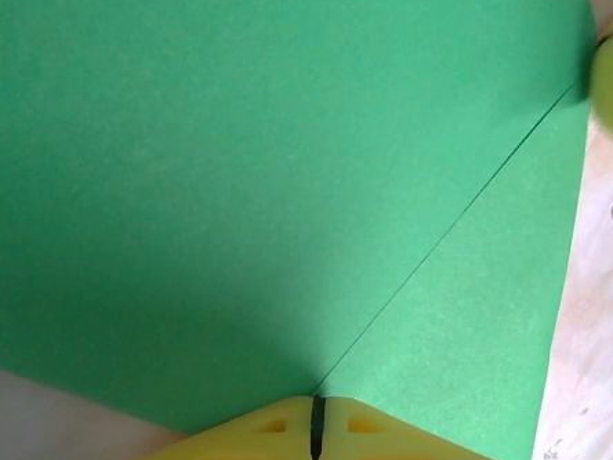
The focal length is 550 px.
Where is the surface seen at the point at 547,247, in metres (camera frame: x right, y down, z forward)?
(0.052, 0.004, 0.116)

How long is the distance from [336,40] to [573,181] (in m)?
0.068

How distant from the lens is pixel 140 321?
0.227ft

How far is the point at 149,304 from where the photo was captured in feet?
0.227

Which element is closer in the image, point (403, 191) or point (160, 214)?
point (160, 214)

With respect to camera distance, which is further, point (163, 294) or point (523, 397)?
point (523, 397)

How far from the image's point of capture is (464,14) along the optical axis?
0.079 meters

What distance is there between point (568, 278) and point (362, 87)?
0.264ft

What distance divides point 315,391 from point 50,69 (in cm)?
6.4

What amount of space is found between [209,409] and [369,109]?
50mm

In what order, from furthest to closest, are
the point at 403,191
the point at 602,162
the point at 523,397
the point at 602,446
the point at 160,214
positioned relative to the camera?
the point at 602,446 → the point at 523,397 → the point at 602,162 → the point at 403,191 → the point at 160,214

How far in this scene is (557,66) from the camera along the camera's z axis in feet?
0.311

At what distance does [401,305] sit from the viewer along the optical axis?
3.80 inches

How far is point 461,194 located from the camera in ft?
0.309

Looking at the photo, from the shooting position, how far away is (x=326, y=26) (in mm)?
69

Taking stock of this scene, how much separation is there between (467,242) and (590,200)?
0.039m

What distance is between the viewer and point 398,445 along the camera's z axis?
73mm

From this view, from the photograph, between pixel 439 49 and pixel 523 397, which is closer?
pixel 439 49

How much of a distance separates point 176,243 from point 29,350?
21 millimetres

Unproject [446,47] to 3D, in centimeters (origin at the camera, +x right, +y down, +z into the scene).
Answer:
(2.1, -2.7, 8.0)

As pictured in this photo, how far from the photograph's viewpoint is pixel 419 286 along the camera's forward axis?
9.7 centimetres

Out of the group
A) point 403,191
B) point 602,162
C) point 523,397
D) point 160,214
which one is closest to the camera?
point 160,214

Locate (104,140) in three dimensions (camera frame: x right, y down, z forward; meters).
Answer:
(-0.022, -0.010, 0.059)
